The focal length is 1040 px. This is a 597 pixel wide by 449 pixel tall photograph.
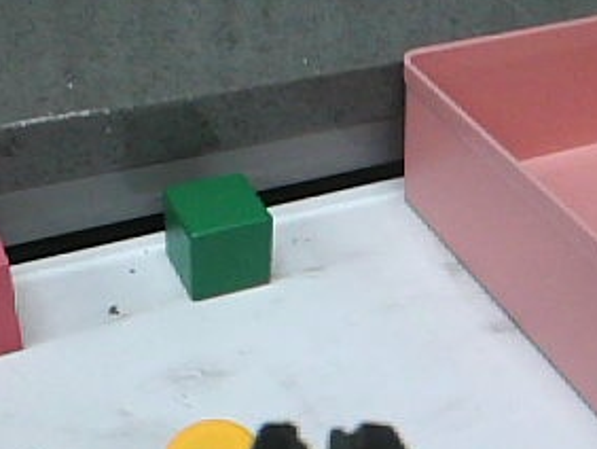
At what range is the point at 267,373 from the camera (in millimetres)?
552

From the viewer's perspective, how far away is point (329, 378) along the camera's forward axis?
55.0cm

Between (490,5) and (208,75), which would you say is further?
(490,5)

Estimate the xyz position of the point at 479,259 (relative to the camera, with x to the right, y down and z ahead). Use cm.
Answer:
(10.6, 2.0, 60.4)

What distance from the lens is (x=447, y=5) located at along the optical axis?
27.86 inches

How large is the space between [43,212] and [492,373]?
0.27m

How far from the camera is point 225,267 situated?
23.17 inches

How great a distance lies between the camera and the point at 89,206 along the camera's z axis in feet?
2.02

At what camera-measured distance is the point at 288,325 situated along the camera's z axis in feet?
1.91

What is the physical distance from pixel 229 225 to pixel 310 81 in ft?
0.35

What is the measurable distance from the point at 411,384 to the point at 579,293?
0.330ft

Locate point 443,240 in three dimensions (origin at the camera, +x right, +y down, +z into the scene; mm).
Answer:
(90, 10, 641)

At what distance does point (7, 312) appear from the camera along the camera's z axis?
537mm

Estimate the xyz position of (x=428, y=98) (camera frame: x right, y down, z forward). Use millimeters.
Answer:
(76, -73, 606)

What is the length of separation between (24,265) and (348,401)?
212mm

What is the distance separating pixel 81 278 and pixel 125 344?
0.06 metres

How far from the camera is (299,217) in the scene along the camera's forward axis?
2.168 ft

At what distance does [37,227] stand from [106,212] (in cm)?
4.1

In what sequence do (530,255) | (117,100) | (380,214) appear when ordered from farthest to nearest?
(380,214) > (117,100) > (530,255)

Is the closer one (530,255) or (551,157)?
(530,255)

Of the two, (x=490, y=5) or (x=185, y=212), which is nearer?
(x=185, y=212)

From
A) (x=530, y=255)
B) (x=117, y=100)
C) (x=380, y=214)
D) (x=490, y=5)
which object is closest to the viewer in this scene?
(x=530, y=255)

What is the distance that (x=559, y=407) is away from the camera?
0.54 meters
